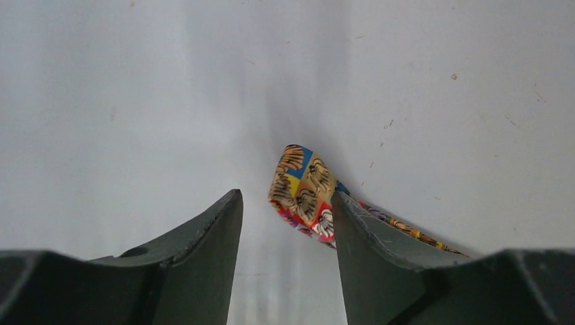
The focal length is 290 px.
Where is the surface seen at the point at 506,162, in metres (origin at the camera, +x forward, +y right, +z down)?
(0.217, 0.163, 0.000)

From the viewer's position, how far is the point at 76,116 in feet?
0.583

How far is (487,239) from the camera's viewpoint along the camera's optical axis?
0.726 feet

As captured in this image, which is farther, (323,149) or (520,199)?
(520,199)

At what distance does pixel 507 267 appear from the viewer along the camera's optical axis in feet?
0.108

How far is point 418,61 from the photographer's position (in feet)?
0.661

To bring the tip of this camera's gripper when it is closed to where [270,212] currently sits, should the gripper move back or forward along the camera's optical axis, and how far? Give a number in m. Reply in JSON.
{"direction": "forward", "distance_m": 0.049}

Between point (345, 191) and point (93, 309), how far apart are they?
176 mm

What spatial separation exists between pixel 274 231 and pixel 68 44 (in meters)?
0.172

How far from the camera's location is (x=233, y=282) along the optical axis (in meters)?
0.078

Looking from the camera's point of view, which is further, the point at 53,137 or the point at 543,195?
the point at 543,195

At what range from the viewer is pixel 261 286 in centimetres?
20.2

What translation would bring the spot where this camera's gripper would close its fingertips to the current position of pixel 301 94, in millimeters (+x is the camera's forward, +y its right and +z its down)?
(44, 10, -63)

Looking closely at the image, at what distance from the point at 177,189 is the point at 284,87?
0.096 m

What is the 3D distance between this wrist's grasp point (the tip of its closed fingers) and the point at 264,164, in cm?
5.0

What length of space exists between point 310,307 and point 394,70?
6.98 inches

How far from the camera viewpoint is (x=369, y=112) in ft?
0.657

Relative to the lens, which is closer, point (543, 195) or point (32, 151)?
point (32, 151)

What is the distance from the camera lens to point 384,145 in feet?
0.669

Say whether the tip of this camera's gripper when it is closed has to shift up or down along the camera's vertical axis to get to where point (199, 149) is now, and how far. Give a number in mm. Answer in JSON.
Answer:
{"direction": "up", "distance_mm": 27}

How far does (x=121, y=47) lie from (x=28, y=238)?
0.133 meters

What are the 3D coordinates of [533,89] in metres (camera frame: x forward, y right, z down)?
(0.214, 0.181, -0.055)

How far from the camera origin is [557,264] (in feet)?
0.109

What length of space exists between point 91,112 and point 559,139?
0.332 metres

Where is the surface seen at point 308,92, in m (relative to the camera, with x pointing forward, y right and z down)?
(0.194, 0.012, -0.047)
